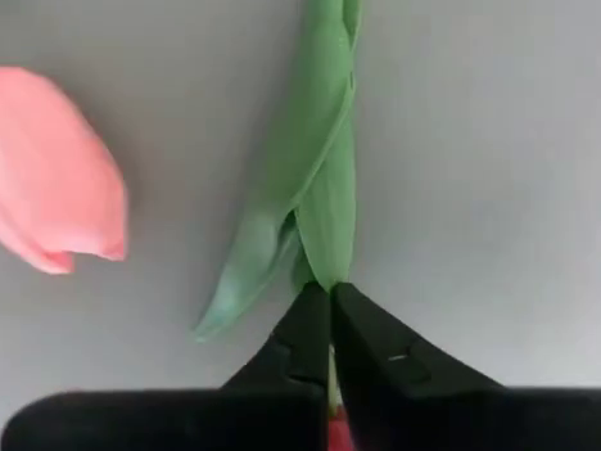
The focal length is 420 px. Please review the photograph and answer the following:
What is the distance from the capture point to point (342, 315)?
86mm

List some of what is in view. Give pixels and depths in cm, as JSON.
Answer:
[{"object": "loose pink tulip", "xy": [19, 165], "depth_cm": 8.3}, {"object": "green stem", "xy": [324, 215], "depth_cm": 10.6}]

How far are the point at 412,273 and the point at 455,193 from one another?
25mm

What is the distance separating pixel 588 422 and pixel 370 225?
0.079m

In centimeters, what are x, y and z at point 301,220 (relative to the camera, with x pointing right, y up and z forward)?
(0.0, 0.1, 10.5)

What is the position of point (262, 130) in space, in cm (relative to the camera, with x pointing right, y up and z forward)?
(-1.0, 2.4, 10.4)

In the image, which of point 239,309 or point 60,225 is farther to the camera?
point 239,309

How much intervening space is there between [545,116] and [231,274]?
91mm

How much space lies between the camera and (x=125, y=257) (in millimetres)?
111

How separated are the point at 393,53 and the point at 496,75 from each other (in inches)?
1.04

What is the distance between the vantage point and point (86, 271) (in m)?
0.112

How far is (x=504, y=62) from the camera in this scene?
0.103m

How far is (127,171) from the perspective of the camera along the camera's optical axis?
0.106m

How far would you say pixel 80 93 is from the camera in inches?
3.92

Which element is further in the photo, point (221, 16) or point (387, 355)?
point (221, 16)

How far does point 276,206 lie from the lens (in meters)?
0.106

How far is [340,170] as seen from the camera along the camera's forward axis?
105 millimetres

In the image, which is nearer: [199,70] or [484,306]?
[199,70]
